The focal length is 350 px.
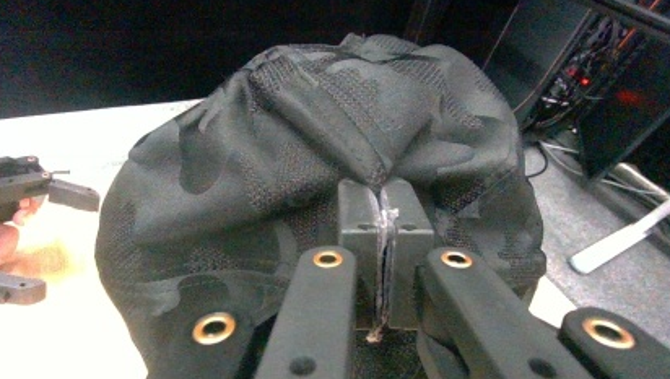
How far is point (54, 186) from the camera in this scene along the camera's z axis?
311mm

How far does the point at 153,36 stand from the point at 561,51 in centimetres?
123.9

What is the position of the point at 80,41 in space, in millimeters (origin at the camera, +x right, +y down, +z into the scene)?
(-592, -344, 814)

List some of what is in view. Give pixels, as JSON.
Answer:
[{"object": "cap", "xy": [317, 116]}]

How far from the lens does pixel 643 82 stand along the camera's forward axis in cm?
137.2

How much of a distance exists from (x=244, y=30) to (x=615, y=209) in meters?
1.708

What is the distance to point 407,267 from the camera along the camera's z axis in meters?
0.084

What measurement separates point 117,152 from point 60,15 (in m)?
0.527

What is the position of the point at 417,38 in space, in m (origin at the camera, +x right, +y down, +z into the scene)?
(0.321, -0.592, 1.377)

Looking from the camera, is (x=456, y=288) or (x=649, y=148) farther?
(x=649, y=148)

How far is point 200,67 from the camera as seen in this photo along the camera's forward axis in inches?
40.07

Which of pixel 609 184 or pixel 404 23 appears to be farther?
pixel 609 184

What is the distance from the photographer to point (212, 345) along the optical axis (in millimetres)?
54

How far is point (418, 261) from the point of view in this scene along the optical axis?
0.083 metres

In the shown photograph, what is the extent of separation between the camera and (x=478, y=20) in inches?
50.83

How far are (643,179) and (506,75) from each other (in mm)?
993

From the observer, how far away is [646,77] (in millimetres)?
1369

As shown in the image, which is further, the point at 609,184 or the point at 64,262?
the point at 609,184
